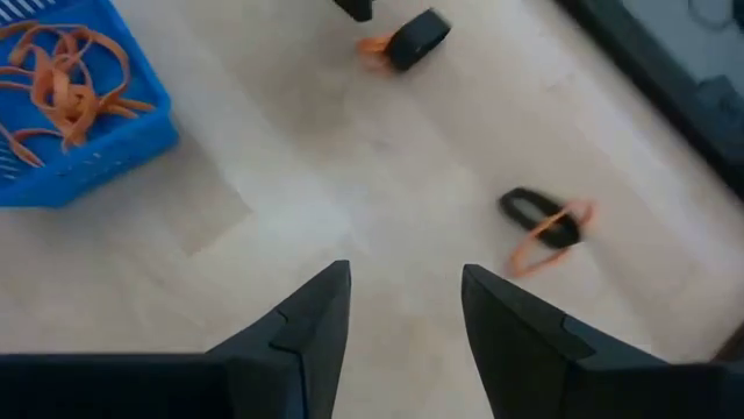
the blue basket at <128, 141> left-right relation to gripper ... Left.
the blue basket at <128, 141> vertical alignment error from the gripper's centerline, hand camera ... Up: 0.8 inches.
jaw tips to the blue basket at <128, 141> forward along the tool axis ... 4.4 inches.
